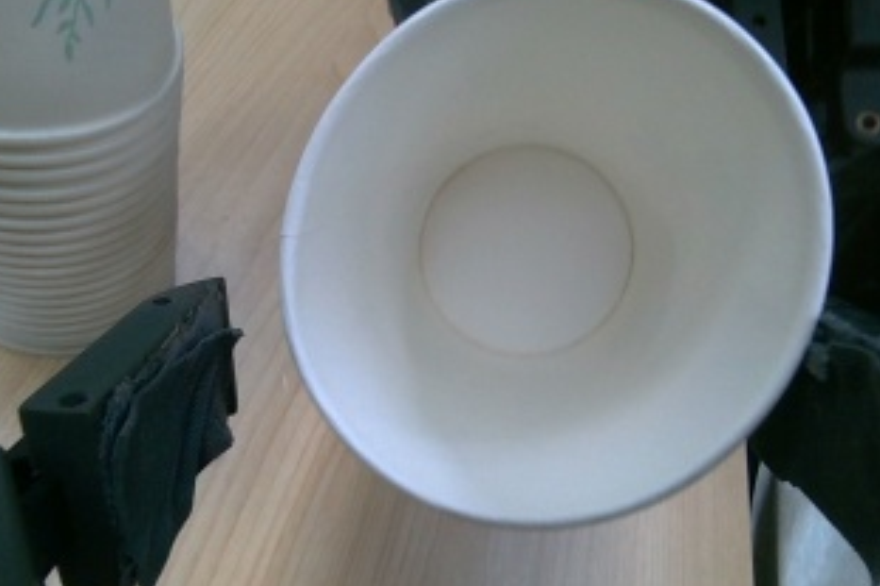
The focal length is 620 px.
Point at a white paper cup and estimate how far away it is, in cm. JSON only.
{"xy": [556, 244], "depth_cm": 10.3}
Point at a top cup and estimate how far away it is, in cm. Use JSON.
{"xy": [7, 46], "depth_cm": 11.5}
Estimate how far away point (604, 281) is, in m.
0.104
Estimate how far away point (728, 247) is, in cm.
8.4
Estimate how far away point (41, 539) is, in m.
0.066
